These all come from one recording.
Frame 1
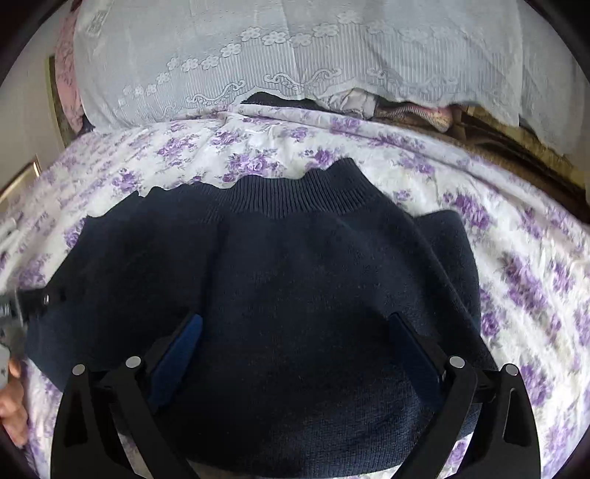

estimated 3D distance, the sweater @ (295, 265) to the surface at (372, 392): 8.3 cm
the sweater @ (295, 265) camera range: 13.6 cm
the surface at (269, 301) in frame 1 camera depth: 11.8 cm
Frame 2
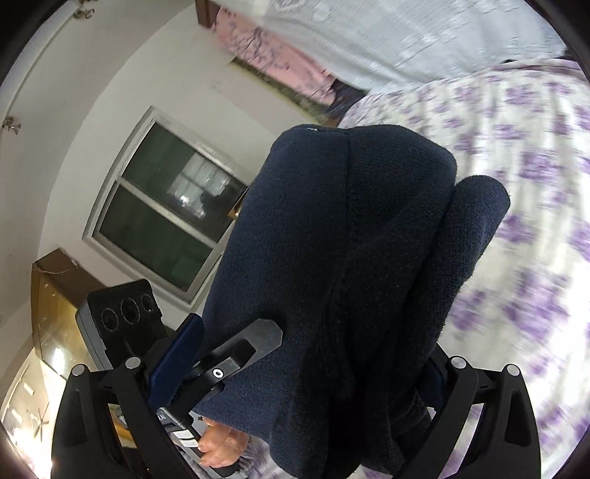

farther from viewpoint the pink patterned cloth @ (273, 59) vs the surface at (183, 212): the surface at (183, 212)
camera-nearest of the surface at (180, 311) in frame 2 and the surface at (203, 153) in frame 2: the surface at (203, 153) in frame 2
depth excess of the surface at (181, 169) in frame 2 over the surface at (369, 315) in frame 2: 132.5 cm
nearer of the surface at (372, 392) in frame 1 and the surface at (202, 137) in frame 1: the surface at (372, 392) in frame 1
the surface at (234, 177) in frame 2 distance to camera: 152.6 cm
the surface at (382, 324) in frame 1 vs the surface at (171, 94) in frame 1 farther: the surface at (171, 94) in frame 1
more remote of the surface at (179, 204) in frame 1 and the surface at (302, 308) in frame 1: the surface at (179, 204) in frame 1
